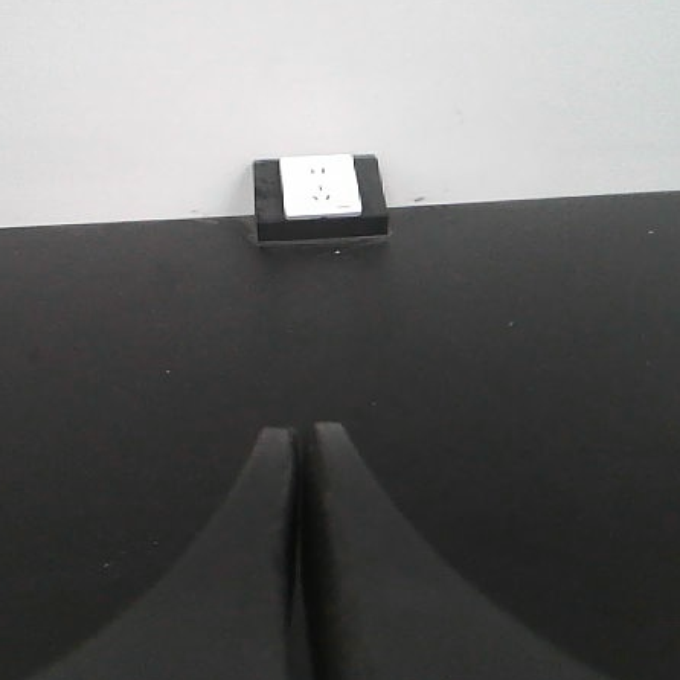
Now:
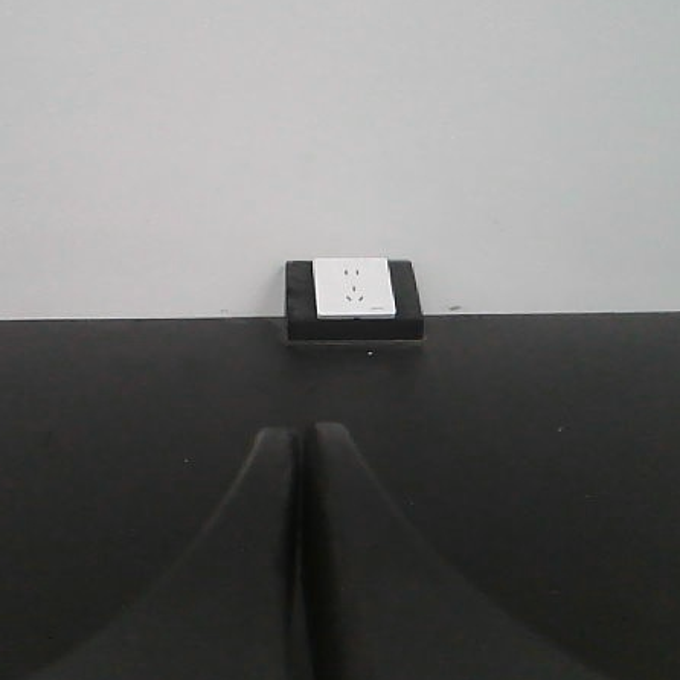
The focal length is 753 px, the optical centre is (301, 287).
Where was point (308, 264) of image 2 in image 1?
[275, 163]
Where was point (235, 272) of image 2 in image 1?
[203, 173]
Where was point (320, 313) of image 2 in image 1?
[288, 214]
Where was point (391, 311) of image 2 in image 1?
[357, 209]
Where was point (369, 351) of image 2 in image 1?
[336, 250]
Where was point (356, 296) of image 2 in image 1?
[322, 195]
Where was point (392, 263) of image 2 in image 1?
[357, 158]
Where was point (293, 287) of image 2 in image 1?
[261, 188]
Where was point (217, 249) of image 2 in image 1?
[184, 151]
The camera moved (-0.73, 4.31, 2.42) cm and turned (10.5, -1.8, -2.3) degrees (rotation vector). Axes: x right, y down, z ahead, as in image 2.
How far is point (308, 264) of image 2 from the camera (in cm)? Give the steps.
Same point in image 1: (275, 163)
Lens distortion: small
With the camera's turn undone = (275, 163) rotated by (-10.5, 1.8, 2.3) degrees = (301, 302)
Shift in y = 302 − 264 = 38 px
Pixels from centre = 302 − 287 = 15 px
Depth = (focal length × move down − pixels from centre × move ahead) / shift = (753 × 4.31 − 15 × 2.42) / 38 = (3245.43 − 36.3) / 38 = 3209.13 / 38 = 84.5 cm
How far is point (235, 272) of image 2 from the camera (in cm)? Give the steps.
Same point in image 1: (203, 173)
Lens distortion: small
With the camera's turn undone = (203, 173) rotated by (-10.5, 1.8, 2.3) degrees = (230, 309)
Shift in y = 309 − 272 = 37 px
Pixels from centre = 309 − 287 = 22 px
Depth = (focal length × move down − pixels from centre × move ahead) / shift = (753 × 4.31 − 22 × 2.42) / 37 = (3245.43 − 53.24) / 37 = 3192.19 / 37 = 86.3 cm
